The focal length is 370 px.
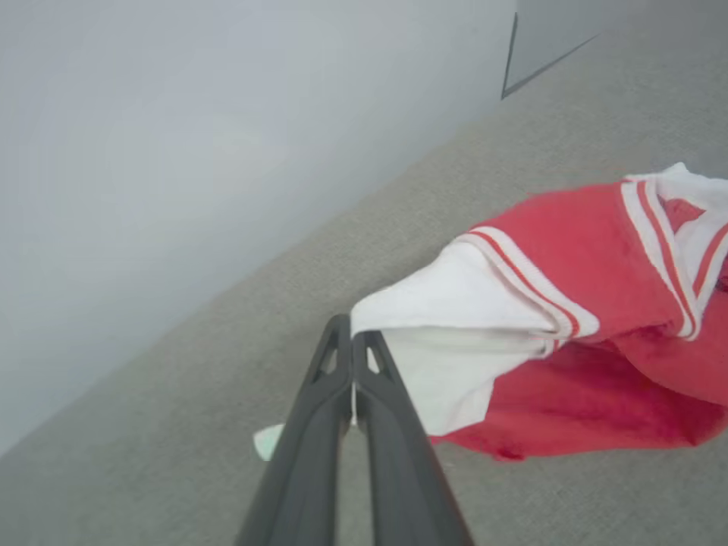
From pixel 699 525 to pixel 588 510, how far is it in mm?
59

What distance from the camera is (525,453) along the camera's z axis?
219 mm

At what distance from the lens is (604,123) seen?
1.136ft

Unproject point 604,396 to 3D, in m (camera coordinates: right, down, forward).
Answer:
(0.137, 0.071, 0.215)

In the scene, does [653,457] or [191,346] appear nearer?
[653,457]

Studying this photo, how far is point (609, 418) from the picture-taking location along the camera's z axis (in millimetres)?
211

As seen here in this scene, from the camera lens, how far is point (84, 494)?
0.260 meters

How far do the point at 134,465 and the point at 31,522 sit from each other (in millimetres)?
90

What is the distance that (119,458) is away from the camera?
268 millimetres

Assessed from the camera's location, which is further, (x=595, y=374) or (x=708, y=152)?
(x=708, y=152)

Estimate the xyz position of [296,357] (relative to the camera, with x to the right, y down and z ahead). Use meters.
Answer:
(-0.051, 0.063, 0.280)

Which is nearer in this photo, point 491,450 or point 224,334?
point 491,450

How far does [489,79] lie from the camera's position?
517 millimetres

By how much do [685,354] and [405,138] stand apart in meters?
0.412

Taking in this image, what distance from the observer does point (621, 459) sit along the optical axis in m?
0.218

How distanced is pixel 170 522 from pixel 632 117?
0.506 meters

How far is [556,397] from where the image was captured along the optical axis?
0.719 ft
